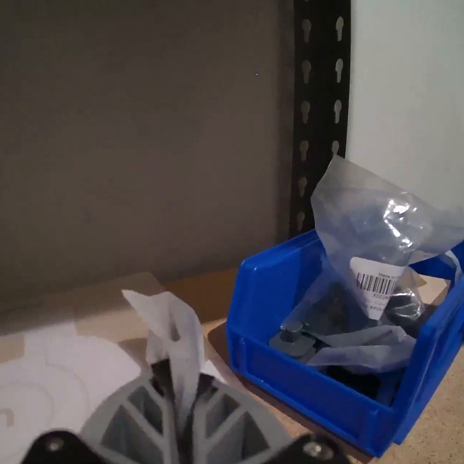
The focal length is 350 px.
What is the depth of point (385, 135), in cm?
40.3
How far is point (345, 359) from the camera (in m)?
0.185
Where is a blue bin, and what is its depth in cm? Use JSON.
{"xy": [277, 275], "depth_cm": 21.6}
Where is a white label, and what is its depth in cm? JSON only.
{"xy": [377, 278], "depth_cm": 17.7}
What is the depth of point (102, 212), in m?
0.322
